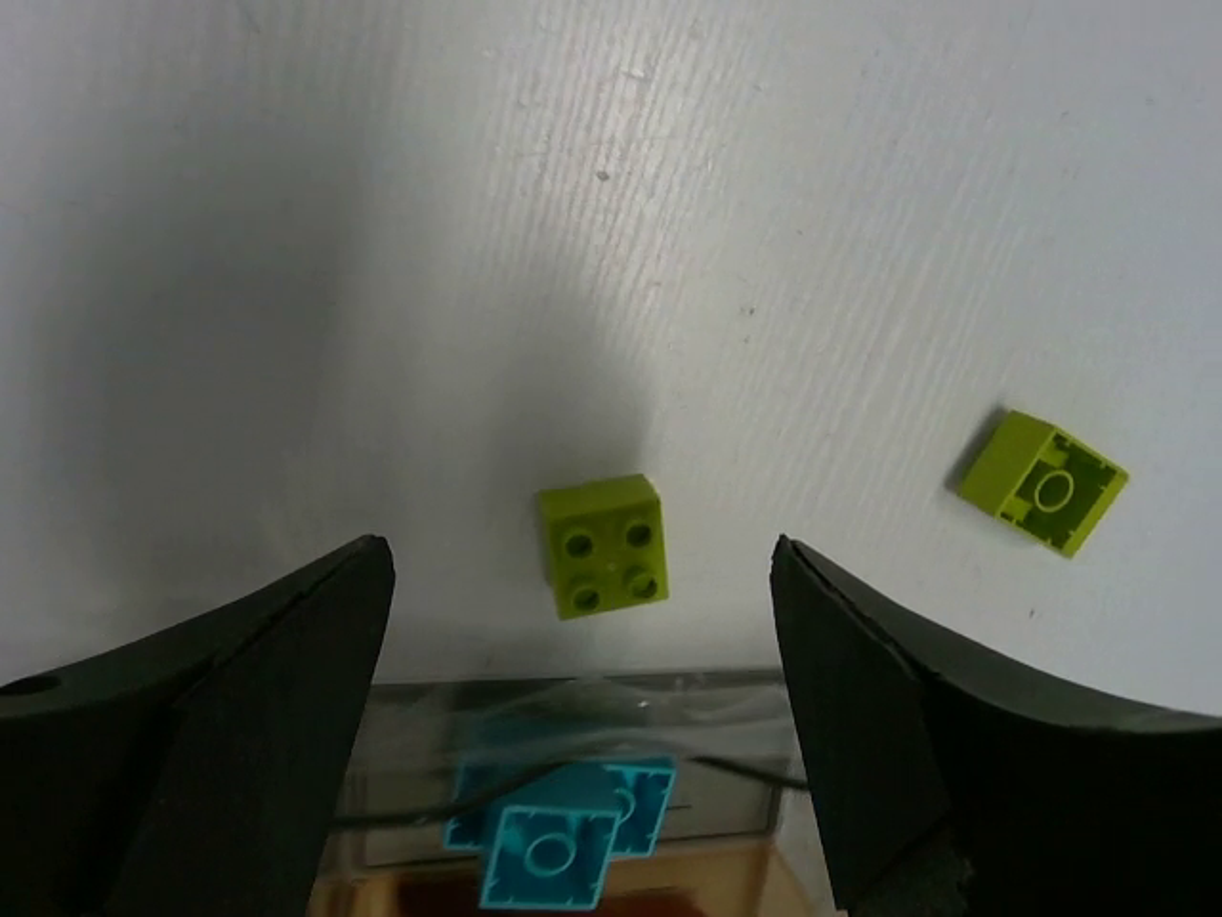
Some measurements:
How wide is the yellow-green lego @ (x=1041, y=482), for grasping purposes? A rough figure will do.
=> 40 millimeters.
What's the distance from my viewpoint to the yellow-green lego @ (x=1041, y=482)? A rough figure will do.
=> 220 millimeters.
